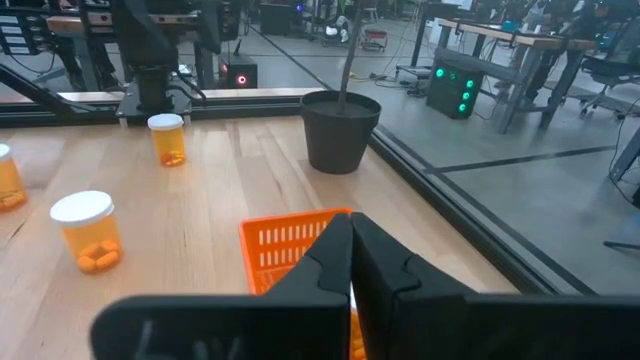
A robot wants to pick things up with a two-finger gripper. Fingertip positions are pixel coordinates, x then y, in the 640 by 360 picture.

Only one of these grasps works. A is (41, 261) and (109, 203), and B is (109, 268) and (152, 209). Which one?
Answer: A

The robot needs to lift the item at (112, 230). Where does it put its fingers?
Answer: [[46, 245], [130, 218]]

